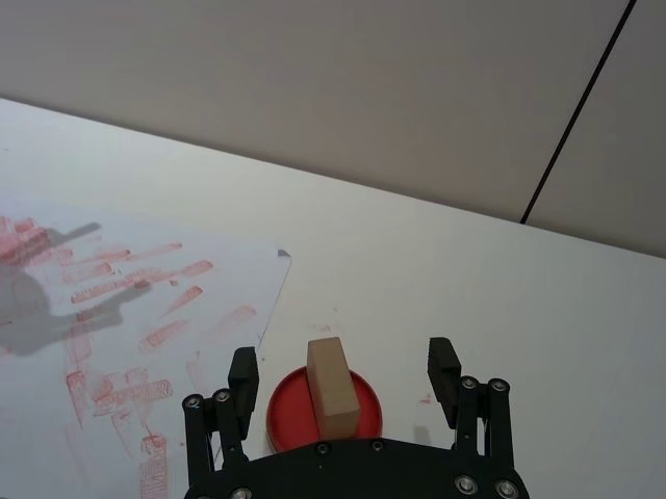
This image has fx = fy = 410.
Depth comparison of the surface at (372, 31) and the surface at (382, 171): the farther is the surface at (382, 171).
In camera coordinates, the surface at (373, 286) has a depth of 33.5 cm.
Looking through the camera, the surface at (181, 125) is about 47.8 cm away.
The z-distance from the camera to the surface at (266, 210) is 39.5 cm.
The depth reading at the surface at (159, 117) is 48.0 cm.
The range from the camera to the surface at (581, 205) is 38.2 cm.
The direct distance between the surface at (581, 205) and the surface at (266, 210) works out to 29.7 cm.
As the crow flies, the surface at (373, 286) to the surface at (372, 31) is 21.3 cm.
